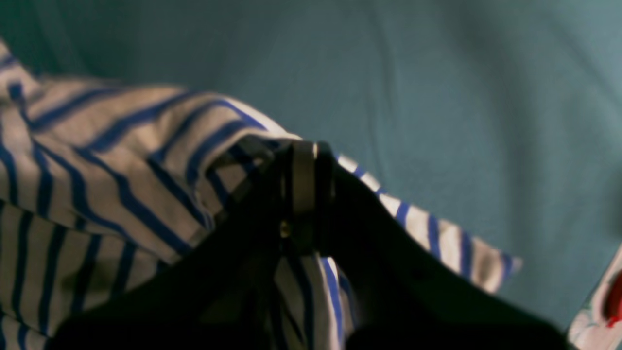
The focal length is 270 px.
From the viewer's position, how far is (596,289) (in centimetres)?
20.3

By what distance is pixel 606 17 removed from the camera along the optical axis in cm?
16.4

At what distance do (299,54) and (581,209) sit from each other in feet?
0.73

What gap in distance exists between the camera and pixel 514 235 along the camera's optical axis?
182mm

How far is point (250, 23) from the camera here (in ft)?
0.44

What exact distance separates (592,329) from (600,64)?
203 mm

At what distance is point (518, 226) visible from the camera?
0.594 ft

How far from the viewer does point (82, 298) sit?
138mm

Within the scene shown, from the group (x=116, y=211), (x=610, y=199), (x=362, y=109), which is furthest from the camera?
(x=610, y=199)

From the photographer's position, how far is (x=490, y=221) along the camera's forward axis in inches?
6.97

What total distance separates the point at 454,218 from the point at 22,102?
0.24 meters

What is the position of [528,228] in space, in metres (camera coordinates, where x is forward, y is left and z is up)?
(0.183, -0.150, -0.037)

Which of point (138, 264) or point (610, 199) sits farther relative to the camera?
point (610, 199)

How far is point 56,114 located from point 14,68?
34 mm

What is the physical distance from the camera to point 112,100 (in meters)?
0.12

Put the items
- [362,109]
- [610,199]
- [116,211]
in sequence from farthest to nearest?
1. [610,199]
2. [362,109]
3. [116,211]

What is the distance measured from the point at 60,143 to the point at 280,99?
0.10 m

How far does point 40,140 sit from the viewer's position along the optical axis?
11.5 cm

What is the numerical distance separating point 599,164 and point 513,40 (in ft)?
0.37

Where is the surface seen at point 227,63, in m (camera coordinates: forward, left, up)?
(0.136, 0.043, 0.057)

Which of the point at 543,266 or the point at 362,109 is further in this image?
the point at 543,266

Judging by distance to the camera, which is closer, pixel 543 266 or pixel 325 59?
pixel 325 59

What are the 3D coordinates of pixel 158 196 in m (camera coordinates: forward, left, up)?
(0.123, 0.071, -0.010)
